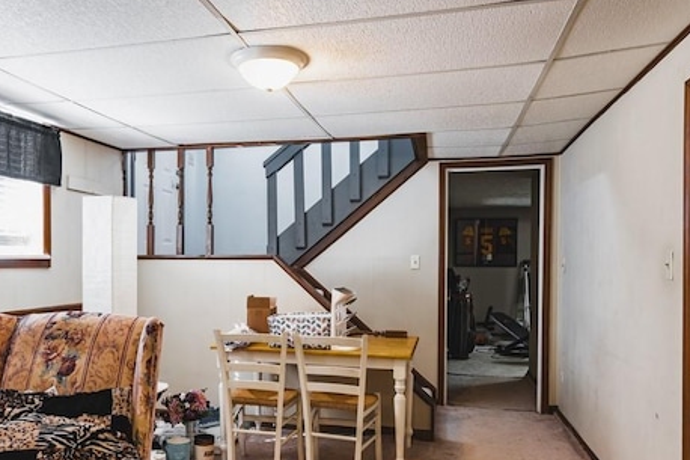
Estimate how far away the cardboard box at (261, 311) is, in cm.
381.8
